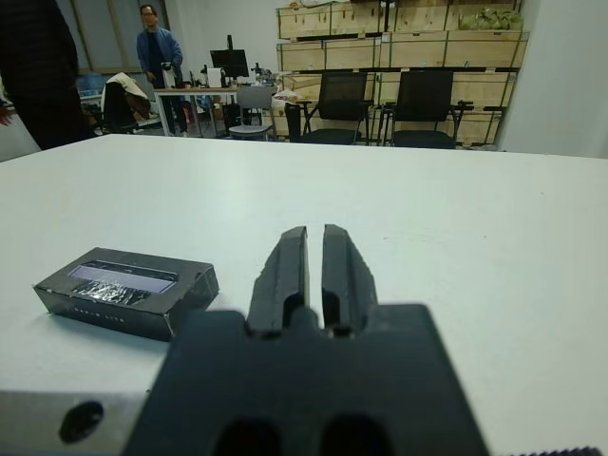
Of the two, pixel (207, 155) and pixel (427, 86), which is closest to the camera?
pixel (207, 155)
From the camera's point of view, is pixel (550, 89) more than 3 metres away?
nope
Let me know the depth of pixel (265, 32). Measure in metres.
3.56 metres
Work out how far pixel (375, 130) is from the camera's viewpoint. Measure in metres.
2.65 metres
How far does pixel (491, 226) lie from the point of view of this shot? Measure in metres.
0.31 metres
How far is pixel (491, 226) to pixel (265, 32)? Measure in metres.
4.28 metres
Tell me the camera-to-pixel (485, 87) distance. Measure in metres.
2.27 metres
